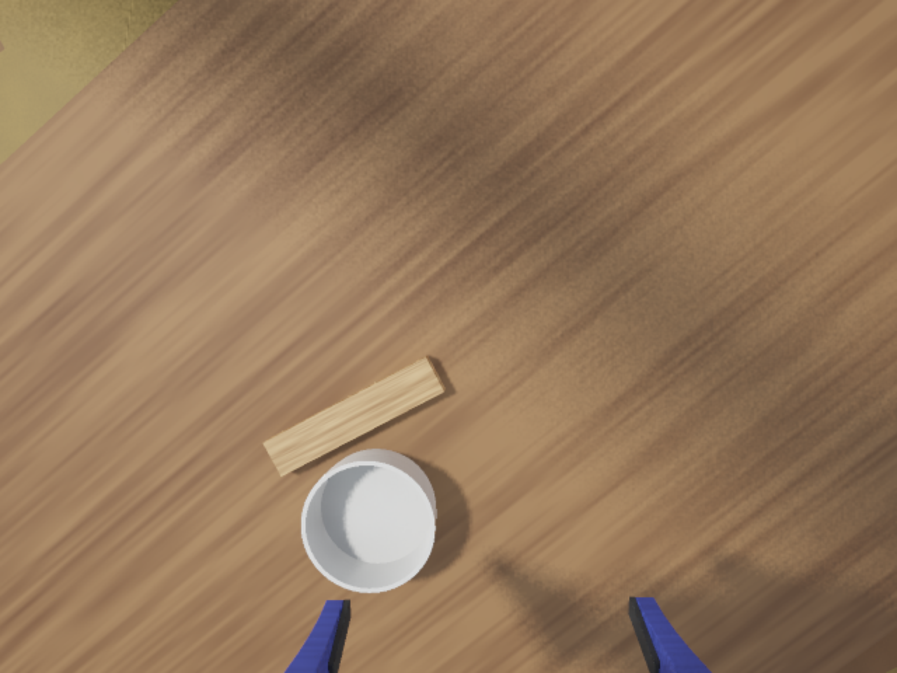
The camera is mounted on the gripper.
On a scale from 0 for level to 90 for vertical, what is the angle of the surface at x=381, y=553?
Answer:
0 deg
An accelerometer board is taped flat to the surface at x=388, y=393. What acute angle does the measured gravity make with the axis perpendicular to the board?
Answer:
0 deg
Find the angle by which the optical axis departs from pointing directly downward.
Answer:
5 deg
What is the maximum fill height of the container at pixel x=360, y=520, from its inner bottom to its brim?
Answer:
1.8 centimeters
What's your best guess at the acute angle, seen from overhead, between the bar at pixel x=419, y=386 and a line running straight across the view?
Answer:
28 deg
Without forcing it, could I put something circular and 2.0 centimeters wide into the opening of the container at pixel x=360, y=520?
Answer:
yes
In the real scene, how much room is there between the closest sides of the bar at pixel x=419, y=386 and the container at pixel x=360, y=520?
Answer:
0.5 centimeters
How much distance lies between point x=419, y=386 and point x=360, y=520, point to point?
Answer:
5.3 centimeters
